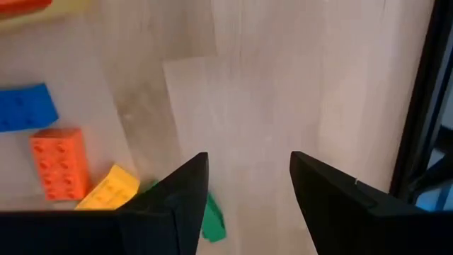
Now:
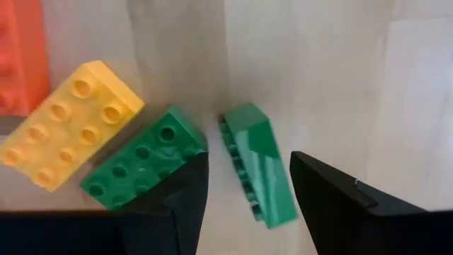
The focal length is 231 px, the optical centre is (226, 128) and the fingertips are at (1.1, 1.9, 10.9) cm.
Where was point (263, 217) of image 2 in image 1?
[206, 236]
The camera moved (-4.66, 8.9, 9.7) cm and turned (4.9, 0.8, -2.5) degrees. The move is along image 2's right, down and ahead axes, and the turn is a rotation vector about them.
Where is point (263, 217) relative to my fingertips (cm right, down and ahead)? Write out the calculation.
In image 1: (206, 236)
Lens distortion: small
Without the rotation = (206, 236) rotated by (-4.9, -0.8, 2.5) degrees = (196, 260)
Shift in x = 196 - 263 = -67 px
Pixels from centre = 196 - 226 = -30 px
Depth = (focal length * move right - pixels from centre * move ahead) / shift = (231 * (-4.66) - (-30) * 9.7) / (-67) = (-1076.46 - (-291)) / (-67) = -785.46 / (-67) = 11.7 cm
Right of the camera = (x - centre x) * depth / focal length = (263 - 226) * 11.7 / 231 = 1.9 cm
Down from the camera = (y - centre y) * depth / focal length = (217 - 128) * 11.7 / 231 = 4.5 cm
Offset = (right, down, depth) - fingertips = (1.9, 4.5, 11.7) - (1.1, 1.9, 10.9) = (0.8, 2.6, 0.8) cm
Would the fingertips close on that exact spot? no
